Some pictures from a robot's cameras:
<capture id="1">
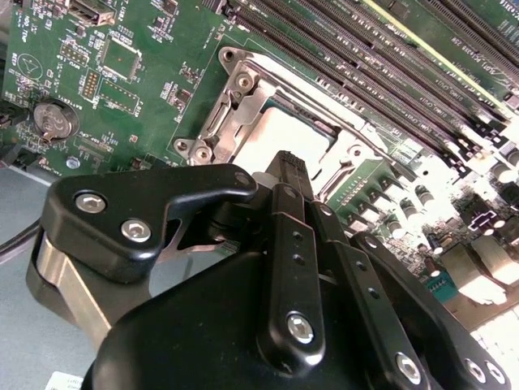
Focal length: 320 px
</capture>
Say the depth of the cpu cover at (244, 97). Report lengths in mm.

156 millimetres

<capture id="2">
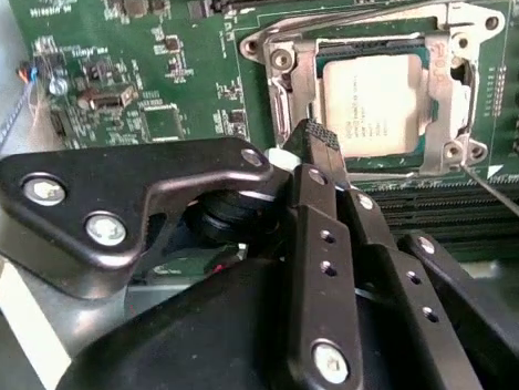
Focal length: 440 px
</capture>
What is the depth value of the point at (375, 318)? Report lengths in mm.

88 millimetres

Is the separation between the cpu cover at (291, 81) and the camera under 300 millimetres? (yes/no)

Yes

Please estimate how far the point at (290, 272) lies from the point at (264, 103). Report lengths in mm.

120 millimetres

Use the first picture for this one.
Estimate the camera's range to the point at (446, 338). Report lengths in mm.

85 millimetres

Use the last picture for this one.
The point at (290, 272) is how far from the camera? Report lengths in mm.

82 millimetres

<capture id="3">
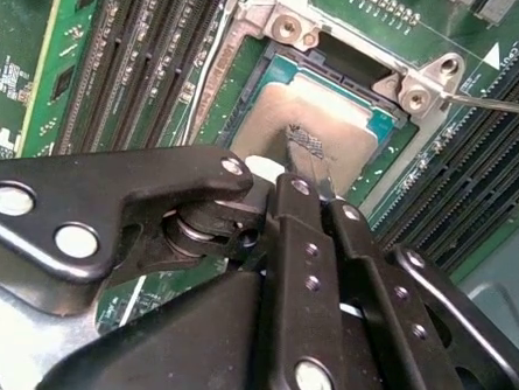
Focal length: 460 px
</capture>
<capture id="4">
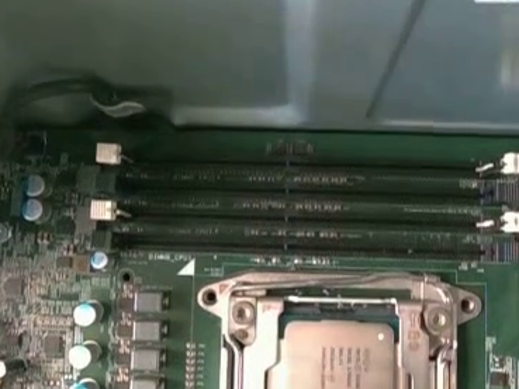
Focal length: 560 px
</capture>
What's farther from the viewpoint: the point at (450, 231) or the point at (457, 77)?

The point at (450, 231)

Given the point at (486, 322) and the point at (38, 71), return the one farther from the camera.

The point at (486, 322)

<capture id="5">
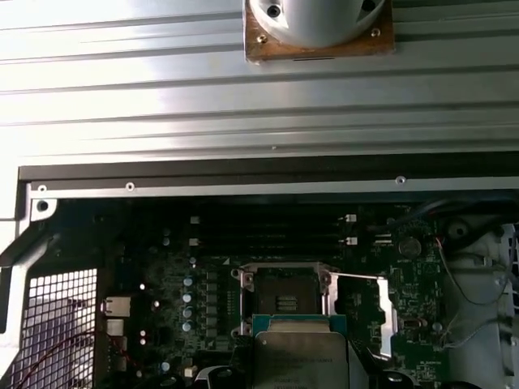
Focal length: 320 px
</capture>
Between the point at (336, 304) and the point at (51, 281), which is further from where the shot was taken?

The point at (336, 304)

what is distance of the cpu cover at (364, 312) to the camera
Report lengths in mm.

291 millimetres

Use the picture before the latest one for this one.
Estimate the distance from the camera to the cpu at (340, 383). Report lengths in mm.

189 millimetres

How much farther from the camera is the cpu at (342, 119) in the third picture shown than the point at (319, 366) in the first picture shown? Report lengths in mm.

81 millimetres

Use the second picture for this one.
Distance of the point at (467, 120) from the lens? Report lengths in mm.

176 millimetres

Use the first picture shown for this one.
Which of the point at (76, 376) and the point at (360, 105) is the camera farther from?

The point at (360, 105)

